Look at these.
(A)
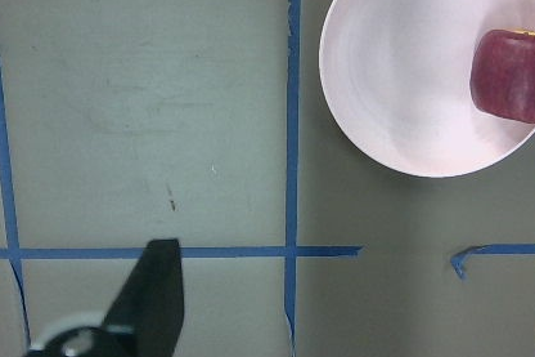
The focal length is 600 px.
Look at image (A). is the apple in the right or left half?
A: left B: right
B
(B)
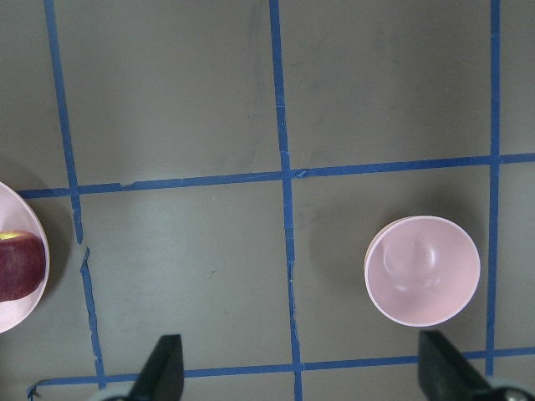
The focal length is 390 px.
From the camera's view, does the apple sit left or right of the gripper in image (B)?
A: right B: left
B
